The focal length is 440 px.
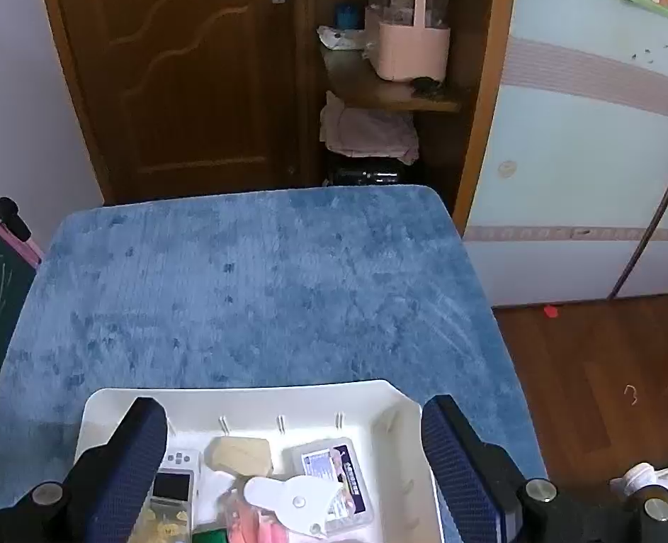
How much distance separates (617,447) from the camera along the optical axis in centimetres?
106.2

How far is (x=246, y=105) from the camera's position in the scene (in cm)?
149.2

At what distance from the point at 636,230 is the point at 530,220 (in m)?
0.47

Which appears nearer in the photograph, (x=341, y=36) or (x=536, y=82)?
(x=536, y=82)

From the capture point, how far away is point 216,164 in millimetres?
1649

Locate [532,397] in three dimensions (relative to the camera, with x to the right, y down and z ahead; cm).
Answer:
(61.1, 37.4, 120.0)

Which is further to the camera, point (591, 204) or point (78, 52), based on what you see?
point (78, 52)

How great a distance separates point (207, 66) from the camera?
136.4 centimetres

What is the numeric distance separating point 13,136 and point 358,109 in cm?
107.7

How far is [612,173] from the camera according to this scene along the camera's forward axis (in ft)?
3.43

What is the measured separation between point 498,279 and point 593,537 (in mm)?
1342

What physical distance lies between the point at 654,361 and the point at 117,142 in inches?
87.48

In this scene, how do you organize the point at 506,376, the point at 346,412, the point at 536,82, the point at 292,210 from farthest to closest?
the point at 536,82
the point at 292,210
the point at 506,376
the point at 346,412

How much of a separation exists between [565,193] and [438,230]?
66.6cm

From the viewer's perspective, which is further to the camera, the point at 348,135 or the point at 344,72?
the point at 348,135

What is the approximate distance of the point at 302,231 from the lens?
655mm

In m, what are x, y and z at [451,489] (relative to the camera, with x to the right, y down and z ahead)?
(0.032, 0.056, 0.102)

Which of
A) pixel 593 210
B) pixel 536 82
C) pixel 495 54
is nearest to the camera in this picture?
pixel 495 54

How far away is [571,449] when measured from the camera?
3.518 feet

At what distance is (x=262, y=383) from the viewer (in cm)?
47.8

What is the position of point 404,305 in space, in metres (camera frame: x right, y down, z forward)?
(0.091, 0.043, 0.561)

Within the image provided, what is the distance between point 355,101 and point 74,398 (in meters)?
0.82

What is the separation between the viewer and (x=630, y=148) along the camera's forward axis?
98.2 centimetres
